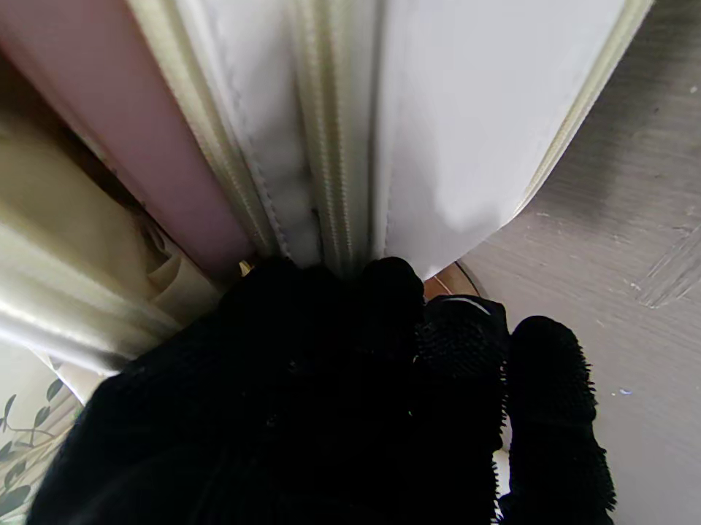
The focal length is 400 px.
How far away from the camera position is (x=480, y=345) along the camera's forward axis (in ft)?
0.298

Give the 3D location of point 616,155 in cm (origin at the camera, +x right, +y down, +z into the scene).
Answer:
(7.5, -3.0, 11.8)

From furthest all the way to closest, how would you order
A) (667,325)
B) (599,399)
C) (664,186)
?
(599,399), (667,325), (664,186)

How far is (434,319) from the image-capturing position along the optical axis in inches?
3.66

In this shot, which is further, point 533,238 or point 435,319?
point 533,238

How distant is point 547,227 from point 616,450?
178 mm

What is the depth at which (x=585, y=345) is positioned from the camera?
0.192 m

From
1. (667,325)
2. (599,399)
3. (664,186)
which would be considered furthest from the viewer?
(599,399)

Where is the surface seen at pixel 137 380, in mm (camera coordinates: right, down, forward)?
(-33, 18, 60)

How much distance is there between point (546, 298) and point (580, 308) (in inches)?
0.58

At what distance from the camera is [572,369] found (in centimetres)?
9.7

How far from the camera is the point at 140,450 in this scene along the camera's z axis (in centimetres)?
5.5

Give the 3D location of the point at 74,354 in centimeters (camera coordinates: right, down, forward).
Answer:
(-5.0, 1.7, 6.8)

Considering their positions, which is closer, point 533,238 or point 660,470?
point 533,238

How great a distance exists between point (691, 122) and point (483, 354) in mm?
75

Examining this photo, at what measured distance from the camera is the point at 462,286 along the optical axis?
0.221 m

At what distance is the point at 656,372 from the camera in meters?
0.172

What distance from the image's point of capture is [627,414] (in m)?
0.209

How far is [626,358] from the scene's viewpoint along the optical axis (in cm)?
17.9

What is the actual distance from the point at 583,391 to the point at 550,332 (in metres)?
0.015

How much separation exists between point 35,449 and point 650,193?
727 millimetres

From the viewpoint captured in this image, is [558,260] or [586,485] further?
[558,260]
